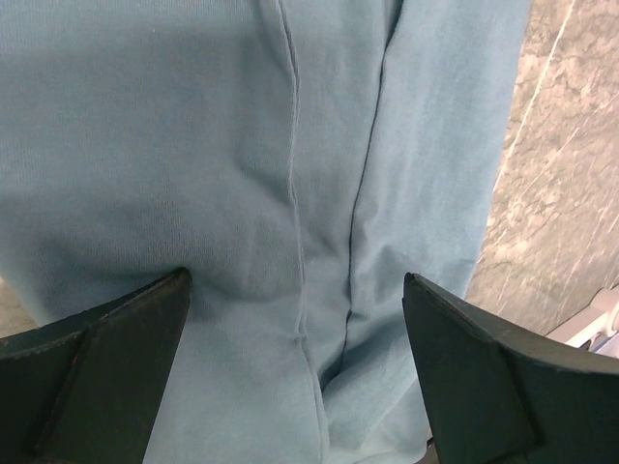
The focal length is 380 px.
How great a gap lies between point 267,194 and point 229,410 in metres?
0.107

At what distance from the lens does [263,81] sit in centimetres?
14.5

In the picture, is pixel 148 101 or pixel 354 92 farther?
pixel 354 92

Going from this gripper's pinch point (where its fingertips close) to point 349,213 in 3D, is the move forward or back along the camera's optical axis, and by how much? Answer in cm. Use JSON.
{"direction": "forward", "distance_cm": 4.0}

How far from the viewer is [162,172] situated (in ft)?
0.437

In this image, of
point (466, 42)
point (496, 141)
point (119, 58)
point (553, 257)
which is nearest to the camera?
point (119, 58)

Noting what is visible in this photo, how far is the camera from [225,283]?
0.525 ft

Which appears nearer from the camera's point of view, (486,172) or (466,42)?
(466,42)

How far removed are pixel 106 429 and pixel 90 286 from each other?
0.187 feet

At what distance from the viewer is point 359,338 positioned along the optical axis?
8.76 inches

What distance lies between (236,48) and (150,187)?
58 millimetres

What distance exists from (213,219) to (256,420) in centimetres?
11.2

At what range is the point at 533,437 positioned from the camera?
0.064 metres

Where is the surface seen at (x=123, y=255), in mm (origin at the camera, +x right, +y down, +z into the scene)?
(-66, 8, 134)

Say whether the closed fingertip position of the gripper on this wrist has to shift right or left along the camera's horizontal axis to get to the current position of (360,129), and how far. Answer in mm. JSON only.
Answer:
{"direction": "right", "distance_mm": 30}

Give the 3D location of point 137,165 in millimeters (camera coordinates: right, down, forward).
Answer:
(-58, -23, 128)

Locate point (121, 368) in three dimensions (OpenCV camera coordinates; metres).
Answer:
(-0.049, 0.035, 0.099)

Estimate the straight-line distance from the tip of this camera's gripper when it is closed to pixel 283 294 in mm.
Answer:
32

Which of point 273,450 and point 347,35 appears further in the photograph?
point 273,450

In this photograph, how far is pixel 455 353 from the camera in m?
0.095

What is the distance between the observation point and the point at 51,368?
72 millimetres

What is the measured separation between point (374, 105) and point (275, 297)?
10.1 cm

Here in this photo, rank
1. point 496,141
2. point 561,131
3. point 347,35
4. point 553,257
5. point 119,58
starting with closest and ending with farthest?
1. point 119,58
2. point 347,35
3. point 496,141
4. point 561,131
5. point 553,257

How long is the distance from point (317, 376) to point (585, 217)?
33.2 centimetres

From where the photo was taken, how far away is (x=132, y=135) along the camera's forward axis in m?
0.125

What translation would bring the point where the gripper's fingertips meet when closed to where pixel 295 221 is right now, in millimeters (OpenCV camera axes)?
(0, -23, 23)

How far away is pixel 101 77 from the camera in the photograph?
4.57 inches
